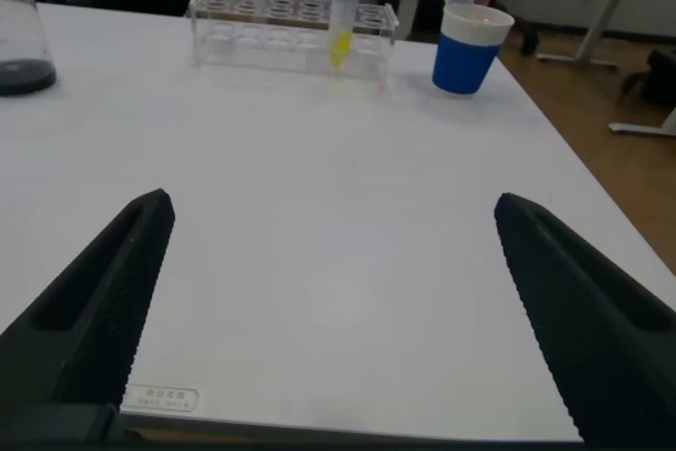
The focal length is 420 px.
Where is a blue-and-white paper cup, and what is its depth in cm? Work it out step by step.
Position in the image: (477, 25)
Endpoints: (439, 44), (496, 54)
Span in the image = sqrt((496 - 439)^2 + (54 - 44)^2) = 58 px
Physical span ≈ 6.4 cm
Depth = focal length * physical span / span in the image = 420 * 6.4 / 58 = 46.3 cm
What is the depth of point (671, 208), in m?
1.644
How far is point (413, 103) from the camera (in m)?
0.492
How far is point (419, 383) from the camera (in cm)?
23.9
